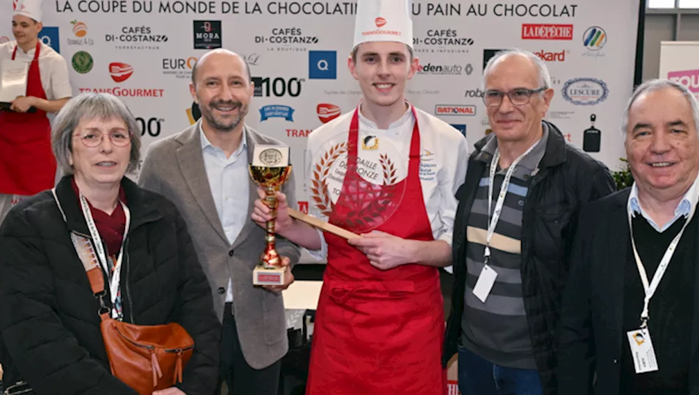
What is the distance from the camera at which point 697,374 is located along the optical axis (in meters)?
1.59

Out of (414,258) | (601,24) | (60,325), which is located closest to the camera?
(60,325)

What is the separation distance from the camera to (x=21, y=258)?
178 centimetres

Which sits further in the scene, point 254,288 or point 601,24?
point 601,24

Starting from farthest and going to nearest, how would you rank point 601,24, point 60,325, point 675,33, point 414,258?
point 675,33 > point 601,24 > point 414,258 > point 60,325

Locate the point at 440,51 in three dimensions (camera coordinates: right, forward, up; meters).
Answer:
(0.79, 5.97, 1.27)

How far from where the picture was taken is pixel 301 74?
6040 millimetres

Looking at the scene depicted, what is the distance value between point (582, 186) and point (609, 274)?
347mm

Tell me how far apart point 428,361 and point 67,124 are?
4.32ft

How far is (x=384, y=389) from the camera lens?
2.20 m

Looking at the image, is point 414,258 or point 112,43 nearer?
point 414,258

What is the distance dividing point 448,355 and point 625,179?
214 centimetres

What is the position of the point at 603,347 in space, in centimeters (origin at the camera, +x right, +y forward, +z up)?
(65, 173, -38)

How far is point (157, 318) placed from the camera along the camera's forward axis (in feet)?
6.31

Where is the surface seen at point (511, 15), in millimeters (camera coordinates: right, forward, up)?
(1399, 5864, 1566)

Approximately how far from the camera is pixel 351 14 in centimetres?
598

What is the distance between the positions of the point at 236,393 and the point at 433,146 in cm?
107

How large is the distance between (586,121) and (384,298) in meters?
4.32

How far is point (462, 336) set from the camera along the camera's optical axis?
7.11 feet

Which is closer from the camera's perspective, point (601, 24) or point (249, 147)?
point (249, 147)

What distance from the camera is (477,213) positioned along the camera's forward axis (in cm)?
208

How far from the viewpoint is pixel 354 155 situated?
226cm

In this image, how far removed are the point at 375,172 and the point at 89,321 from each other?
0.96 meters
